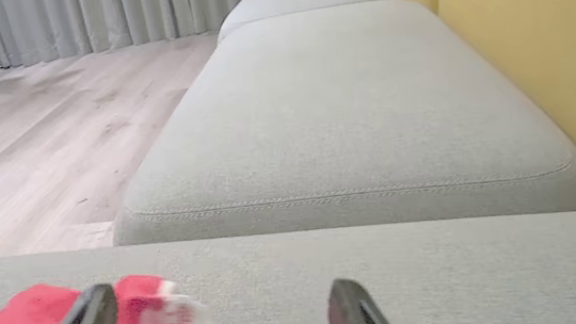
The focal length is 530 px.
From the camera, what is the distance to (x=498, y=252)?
39.0 cm

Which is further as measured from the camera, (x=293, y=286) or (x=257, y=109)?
(x=257, y=109)

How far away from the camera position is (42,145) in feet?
6.688

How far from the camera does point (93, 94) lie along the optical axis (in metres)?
2.677

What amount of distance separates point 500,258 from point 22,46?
412.5 cm

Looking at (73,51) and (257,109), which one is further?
(73,51)

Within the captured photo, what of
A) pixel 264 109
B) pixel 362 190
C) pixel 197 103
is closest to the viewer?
pixel 362 190

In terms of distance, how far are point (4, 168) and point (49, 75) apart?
1687 millimetres

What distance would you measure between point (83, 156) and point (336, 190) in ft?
4.815

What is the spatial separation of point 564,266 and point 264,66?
2.413 feet

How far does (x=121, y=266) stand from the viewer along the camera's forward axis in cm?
43.6

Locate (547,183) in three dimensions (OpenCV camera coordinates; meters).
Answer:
(0.269, 0.026, 0.593)

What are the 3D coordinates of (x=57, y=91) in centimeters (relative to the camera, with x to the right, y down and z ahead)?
(-126.4, -39.5, 286.1)

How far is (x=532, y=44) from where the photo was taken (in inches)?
33.39

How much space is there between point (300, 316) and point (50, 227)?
121.1 centimetres

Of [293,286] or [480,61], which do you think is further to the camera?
[480,61]

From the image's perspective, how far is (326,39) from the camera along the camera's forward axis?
3.755 feet

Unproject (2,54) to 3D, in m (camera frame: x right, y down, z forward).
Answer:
(-2.108, -0.806, 3.843)

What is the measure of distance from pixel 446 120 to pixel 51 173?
1.465 meters

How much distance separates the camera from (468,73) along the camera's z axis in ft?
2.811

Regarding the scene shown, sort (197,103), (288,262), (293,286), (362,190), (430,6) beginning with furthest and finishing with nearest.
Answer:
(430,6) > (197,103) > (362,190) > (288,262) > (293,286)

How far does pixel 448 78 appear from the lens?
82.7 centimetres

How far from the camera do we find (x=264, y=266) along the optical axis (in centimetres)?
40.4
